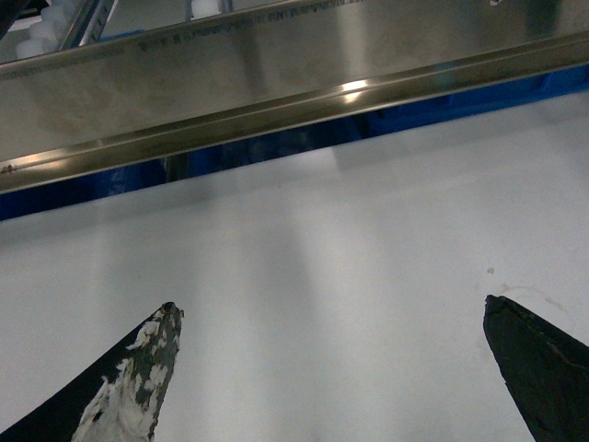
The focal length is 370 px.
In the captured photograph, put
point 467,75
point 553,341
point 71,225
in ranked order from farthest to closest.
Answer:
point 71,225 > point 467,75 > point 553,341

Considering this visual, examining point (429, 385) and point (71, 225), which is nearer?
point (429, 385)

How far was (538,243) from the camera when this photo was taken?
330 millimetres

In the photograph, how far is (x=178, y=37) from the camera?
0.771 ft

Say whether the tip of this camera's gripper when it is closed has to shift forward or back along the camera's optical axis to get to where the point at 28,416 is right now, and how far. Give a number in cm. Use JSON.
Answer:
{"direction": "back", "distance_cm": 3.8}

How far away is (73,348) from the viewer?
12.72 inches

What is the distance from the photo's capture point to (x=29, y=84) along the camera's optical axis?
24.3cm

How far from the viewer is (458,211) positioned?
35.2cm

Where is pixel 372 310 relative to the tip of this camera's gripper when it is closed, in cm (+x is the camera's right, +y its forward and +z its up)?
(5.0, 21.3, -4.7)

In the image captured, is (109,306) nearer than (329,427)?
No

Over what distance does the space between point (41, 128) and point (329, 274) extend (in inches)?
9.95

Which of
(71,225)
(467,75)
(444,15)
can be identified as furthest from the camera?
(71,225)

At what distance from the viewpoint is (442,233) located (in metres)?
0.34

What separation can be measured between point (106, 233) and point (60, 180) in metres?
0.10

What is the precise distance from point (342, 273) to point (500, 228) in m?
0.15

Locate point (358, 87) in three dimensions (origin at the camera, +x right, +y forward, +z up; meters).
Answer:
(0.044, 0.296, 0.114)

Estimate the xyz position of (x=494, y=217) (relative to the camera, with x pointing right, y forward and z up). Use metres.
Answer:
(0.180, 0.346, 0.010)

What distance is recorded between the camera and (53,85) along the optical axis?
24.6 cm

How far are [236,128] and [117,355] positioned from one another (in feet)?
0.84

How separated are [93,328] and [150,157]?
0.557ft

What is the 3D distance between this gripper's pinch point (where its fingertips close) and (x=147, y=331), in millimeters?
47

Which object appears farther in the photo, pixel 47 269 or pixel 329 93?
pixel 47 269

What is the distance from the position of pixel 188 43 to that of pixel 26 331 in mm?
295

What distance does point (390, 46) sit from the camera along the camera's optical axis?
10.62 inches

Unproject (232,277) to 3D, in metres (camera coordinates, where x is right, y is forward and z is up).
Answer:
(-0.065, 0.341, -0.045)

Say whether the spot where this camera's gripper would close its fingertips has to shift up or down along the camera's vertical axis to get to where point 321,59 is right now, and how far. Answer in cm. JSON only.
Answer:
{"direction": "up", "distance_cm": 14.5}

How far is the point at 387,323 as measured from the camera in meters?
0.31
